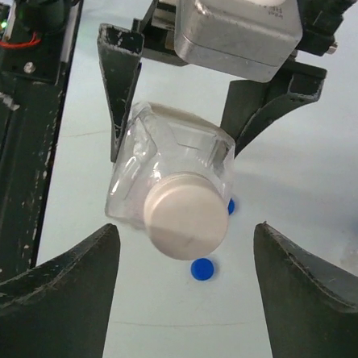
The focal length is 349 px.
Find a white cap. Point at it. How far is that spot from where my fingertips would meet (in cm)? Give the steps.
Where the fingertips would meet: pixel (184, 231), depth ≈ 14.9 cm
White cap: pixel (187, 225), depth ≈ 16.3 cm
Forward = object depth - fingertip depth = 16.3 - 14.9 = 1.4 cm
Right of the fingertips ≈ 0.1 cm
Down from the fingertips ≈ -0.1 cm
Distance = √(forward² + right² + down²) = √(1.4² + 0.1² + (-0.1)²) = 1.4 cm
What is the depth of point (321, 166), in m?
0.589
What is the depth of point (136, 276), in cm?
45.1
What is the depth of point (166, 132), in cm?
20.6
